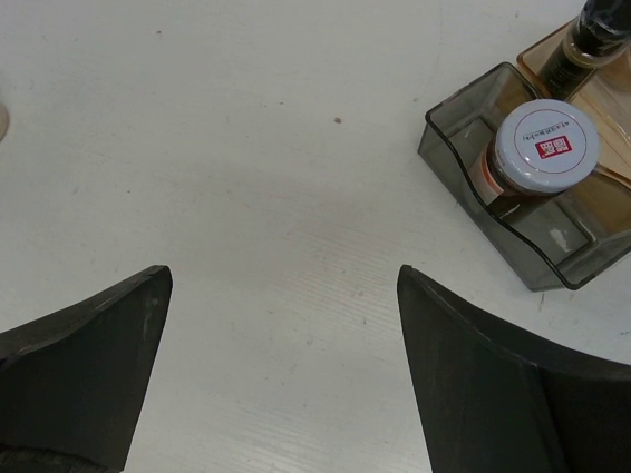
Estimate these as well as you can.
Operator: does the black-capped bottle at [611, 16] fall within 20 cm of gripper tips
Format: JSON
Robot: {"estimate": false}
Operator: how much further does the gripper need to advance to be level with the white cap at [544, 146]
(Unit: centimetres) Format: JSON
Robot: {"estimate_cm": 13.3}
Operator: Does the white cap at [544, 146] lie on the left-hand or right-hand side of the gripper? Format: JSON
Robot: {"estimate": "right"}
